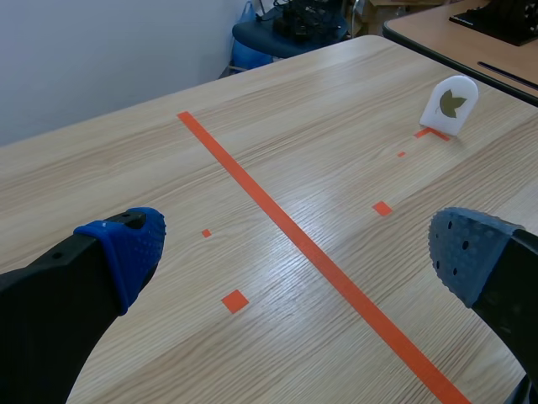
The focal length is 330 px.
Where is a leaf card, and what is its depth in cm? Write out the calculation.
Location: (450, 104)
Opposite edges: (438, 129), (464, 77)
Size in the image = √((464 − 438)² + (129 − 77)²) = 58 px
Physical size ≈ 8.4 cm
Distance = focal length × physical size / size in the image = 330 × 8.4 / 58 = 47.8 cm
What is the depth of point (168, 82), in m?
1.377
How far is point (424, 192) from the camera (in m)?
0.436
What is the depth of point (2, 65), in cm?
71.1
